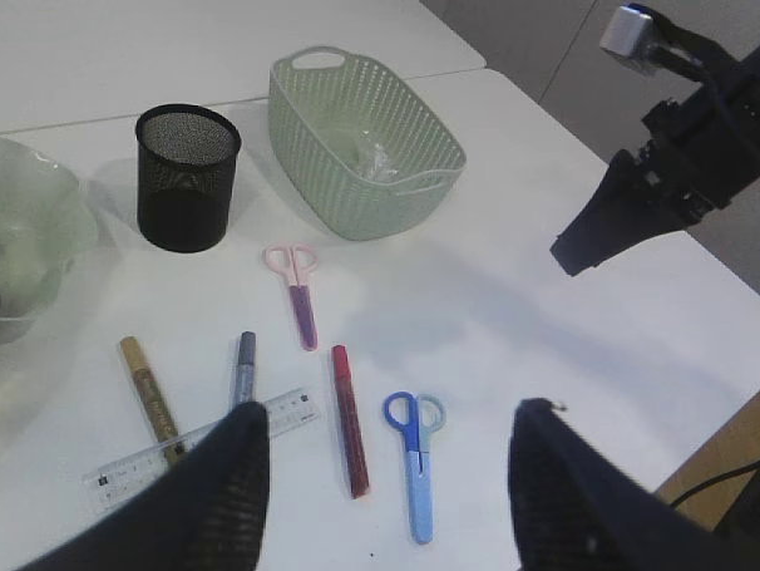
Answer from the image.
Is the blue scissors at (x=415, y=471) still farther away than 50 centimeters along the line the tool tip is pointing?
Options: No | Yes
No
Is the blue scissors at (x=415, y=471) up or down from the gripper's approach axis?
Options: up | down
down
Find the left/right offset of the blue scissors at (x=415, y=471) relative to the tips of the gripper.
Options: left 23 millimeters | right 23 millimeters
right 23 millimeters
